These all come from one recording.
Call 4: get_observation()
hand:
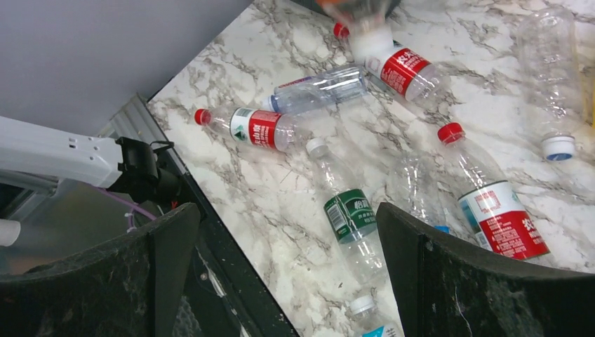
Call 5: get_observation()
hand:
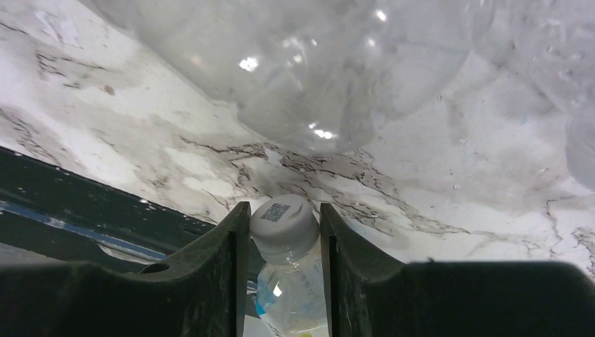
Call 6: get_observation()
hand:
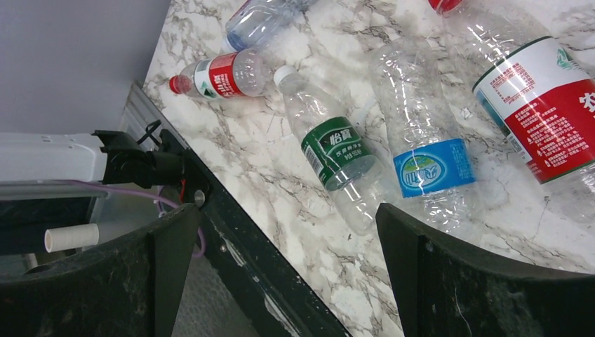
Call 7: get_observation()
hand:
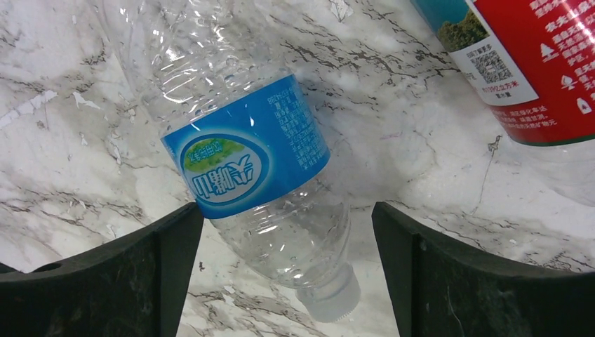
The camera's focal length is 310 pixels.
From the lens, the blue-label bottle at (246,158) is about 111 millimetres away.
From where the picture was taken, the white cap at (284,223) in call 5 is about 132 millimetres away.
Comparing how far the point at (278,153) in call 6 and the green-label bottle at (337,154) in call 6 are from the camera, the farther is the point at (278,153) in call 6.
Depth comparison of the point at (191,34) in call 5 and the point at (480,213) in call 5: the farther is the point at (480,213) in call 5.
